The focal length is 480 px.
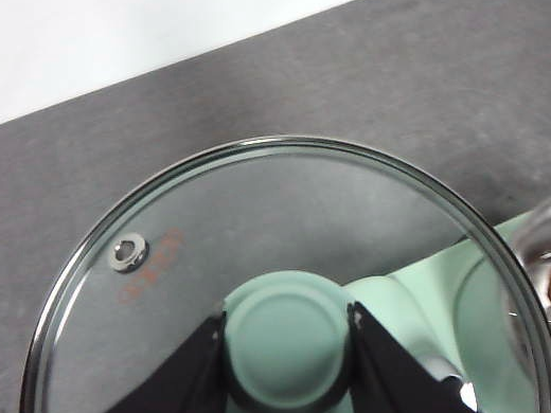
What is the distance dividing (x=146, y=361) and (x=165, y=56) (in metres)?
0.31

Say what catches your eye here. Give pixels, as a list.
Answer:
- glass lid (290, 303)

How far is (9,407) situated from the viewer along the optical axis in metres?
0.38

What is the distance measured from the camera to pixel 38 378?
0.492ft

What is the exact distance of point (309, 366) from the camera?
9.7cm

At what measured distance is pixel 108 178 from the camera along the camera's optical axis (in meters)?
0.46

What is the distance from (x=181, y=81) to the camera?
512mm

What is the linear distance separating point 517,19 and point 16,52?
51.3 centimetres

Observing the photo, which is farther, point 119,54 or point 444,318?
point 119,54

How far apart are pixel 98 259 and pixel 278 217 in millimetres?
274

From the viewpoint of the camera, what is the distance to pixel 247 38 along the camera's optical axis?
1.755 ft

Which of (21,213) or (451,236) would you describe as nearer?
(451,236)

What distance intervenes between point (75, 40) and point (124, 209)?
0.35 m

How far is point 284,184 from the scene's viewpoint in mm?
426

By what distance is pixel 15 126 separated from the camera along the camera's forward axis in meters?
0.49

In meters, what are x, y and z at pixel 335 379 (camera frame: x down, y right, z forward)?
(0.035, 0.012, 0.097)

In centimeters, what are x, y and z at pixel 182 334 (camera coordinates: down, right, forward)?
(10.7, -7.8, 40.7)

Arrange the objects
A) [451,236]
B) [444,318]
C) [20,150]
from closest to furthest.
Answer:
[444,318], [451,236], [20,150]
